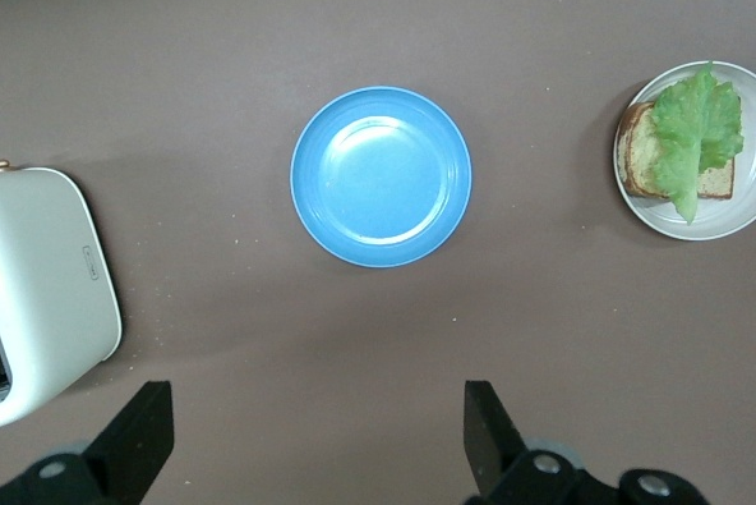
Between the toaster and the image centre, which has the larger pixel x-coordinate, the centre or the object? Format: JSON
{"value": "the centre"}

Suppose the toaster gets flicked horizontally so it leaves the picture as soon as possible. Does it go left or right? Format: JSON
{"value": "left"}

